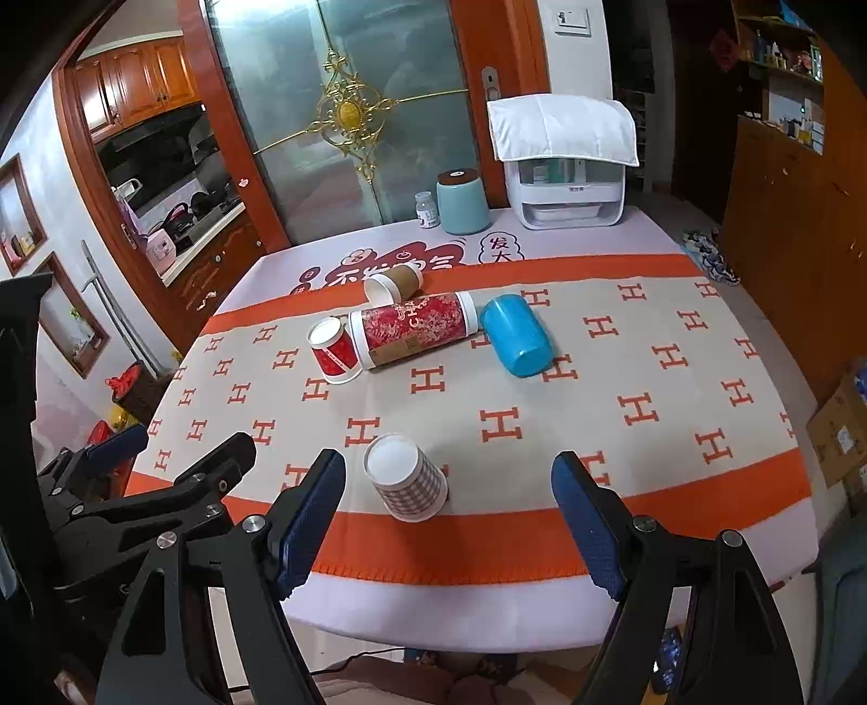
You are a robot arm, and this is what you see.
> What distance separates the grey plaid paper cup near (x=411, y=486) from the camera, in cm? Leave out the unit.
27.9
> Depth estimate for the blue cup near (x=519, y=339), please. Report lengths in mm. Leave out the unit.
392
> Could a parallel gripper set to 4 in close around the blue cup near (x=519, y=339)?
Yes
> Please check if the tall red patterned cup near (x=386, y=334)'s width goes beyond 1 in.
Yes
